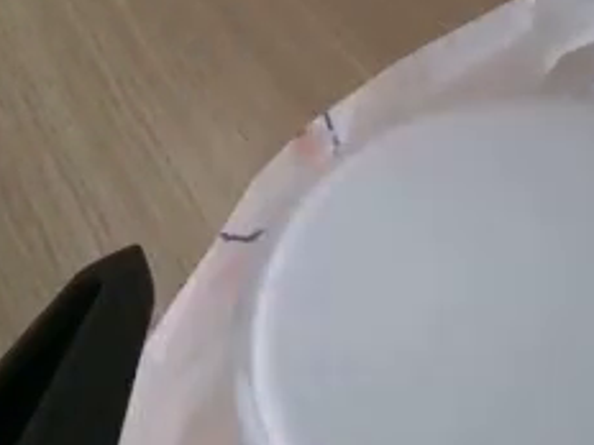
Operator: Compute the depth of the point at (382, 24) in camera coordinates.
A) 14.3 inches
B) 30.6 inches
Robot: A
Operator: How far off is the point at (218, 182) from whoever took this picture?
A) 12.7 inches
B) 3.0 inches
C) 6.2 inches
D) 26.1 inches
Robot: A
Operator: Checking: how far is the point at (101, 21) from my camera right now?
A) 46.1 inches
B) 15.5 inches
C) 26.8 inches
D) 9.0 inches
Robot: B
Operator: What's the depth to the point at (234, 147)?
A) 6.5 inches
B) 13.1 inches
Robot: B
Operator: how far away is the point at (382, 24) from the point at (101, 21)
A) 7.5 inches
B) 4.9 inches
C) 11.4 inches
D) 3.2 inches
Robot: B
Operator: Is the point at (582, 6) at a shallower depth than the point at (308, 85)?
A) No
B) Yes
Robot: B
